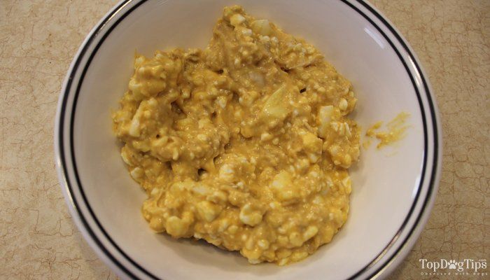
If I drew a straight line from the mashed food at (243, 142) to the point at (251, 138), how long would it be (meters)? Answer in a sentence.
Taking depth into account, the mashed food at (243, 142) and the point at (251, 138) are 0.005 metres apart.
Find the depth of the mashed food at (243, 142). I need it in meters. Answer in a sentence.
In this image, the depth of the mashed food at (243, 142) is roughly 0.286 metres.
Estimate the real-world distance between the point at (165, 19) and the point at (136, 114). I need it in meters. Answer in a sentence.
The 3D distance between the point at (165, 19) and the point at (136, 114) comes to 0.051 metres.
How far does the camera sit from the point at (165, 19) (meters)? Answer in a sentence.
The camera depth at the point at (165, 19) is 0.287 metres.
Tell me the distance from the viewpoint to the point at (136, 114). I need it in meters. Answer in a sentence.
From where the picture was taken, the point at (136, 114) is about 0.266 metres away.
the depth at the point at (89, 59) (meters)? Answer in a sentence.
In this image, the depth of the point at (89, 59) is roughly 0.263 metres.
